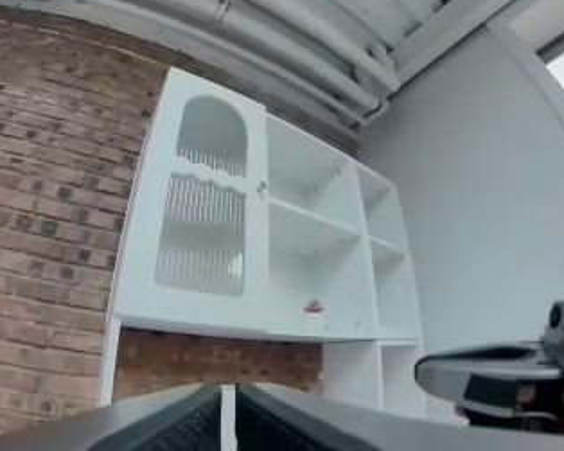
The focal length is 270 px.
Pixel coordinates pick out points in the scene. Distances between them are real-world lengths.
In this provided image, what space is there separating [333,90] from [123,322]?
1.550 m

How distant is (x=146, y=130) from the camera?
2.914ft

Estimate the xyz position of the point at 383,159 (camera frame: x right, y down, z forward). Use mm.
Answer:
(633, -412, 1682)

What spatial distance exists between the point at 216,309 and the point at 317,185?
0.780m

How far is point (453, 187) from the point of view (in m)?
1.292

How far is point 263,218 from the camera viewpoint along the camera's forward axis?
62.5 cm

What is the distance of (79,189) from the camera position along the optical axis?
2.195ft

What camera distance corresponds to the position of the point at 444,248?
1.257 metres

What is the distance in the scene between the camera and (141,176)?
1.569 feet

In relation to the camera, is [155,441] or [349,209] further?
[349,209]

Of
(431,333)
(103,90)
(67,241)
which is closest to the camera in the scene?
(67,241)

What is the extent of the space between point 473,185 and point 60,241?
164.9 centimetres

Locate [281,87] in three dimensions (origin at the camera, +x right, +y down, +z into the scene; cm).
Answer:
(1.4, -77.2, 146.0)

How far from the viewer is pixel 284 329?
1.863 feet

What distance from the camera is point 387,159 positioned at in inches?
65.36

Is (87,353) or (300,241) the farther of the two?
(300,241)

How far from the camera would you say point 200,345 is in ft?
2.374

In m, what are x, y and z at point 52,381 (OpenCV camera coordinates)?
(-0.544, 0.382, 0.451)

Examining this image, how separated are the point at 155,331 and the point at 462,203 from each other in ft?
4.596

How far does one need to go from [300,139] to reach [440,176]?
87.2 cm

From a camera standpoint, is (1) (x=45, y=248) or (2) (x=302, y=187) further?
(2) (x=302, y=187)

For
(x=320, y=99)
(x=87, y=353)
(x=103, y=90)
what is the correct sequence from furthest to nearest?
(x=320, y=99) → (x=103, y=90) → (x=87, y=353)

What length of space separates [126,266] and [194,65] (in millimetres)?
1179
